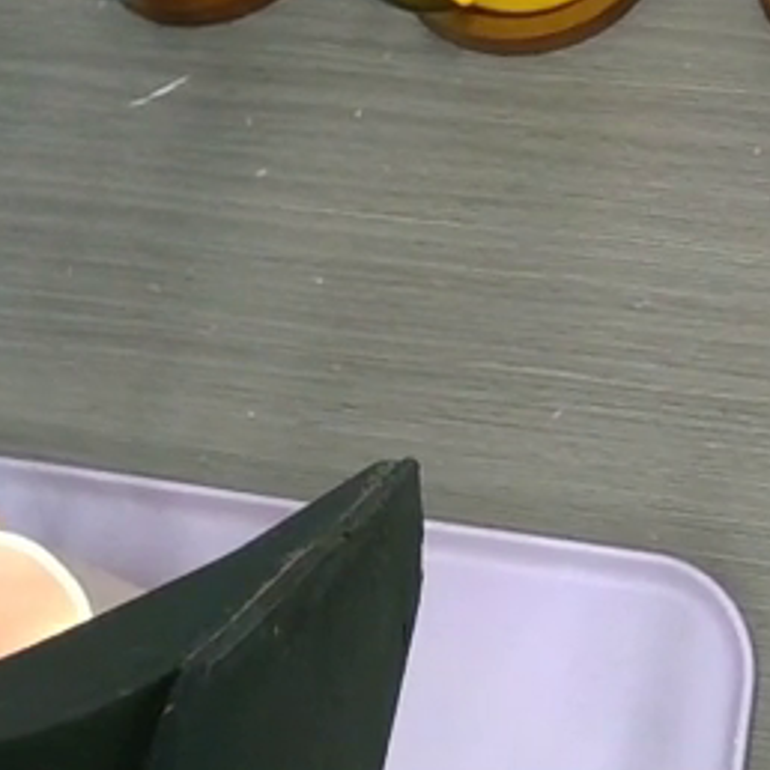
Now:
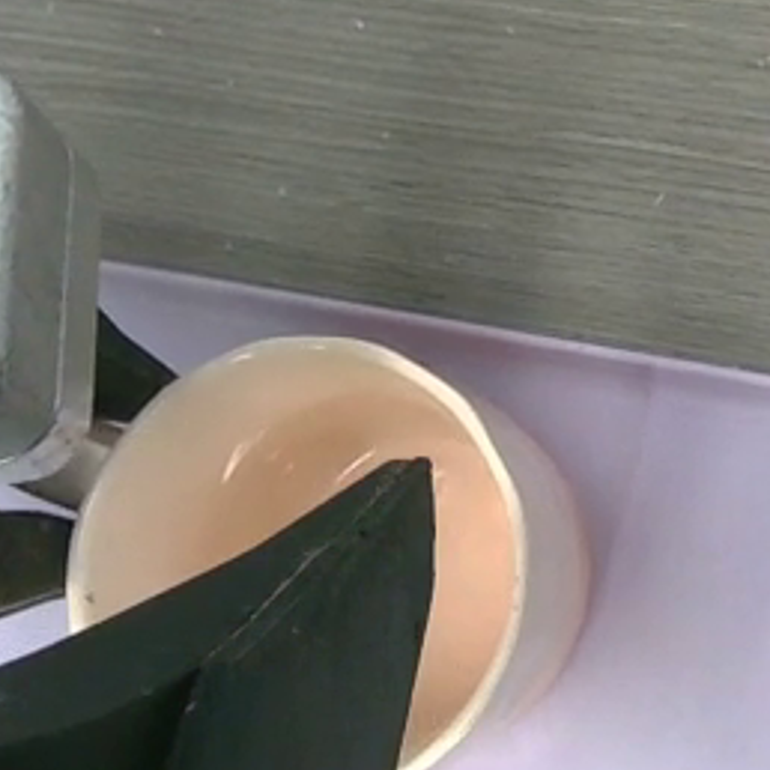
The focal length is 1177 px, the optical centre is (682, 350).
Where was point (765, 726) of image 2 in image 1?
out of view
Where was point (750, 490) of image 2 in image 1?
[628, 650]
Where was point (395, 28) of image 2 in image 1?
[348, 283]
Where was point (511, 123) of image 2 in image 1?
[439, 356]
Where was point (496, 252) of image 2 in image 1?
[424, 459]
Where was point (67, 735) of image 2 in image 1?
on the gripper
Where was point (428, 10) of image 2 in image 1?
[374, 269]
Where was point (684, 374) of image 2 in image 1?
[575, 554]
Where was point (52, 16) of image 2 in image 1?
[69, 277]
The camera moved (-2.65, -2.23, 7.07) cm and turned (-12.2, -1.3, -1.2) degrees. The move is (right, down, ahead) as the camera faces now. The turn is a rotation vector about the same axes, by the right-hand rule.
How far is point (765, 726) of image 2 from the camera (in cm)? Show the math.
In image 1: out of view, so can't triangulate
Depth ≈ 28.5 cm
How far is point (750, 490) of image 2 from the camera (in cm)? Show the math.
In image 1: (628, 650)
Lens distortion: small
With the camera's turn undone = (628, 650) rotated by (12.2, 1.3, 1.2) degrees = (653, 392)
Disparity in y = 392 - 490 = -98 px
Pixels from centre = 392 - 350 = 42 px
Depth = (focal length * move down - pixels from centre * move ahead) / disparity = (1177 * (-2.23) - 42 * 7.07) / (-98) = (-2624.71 - 296.94) / (-98) = -2921.65 / (-98) = 29.8 cm
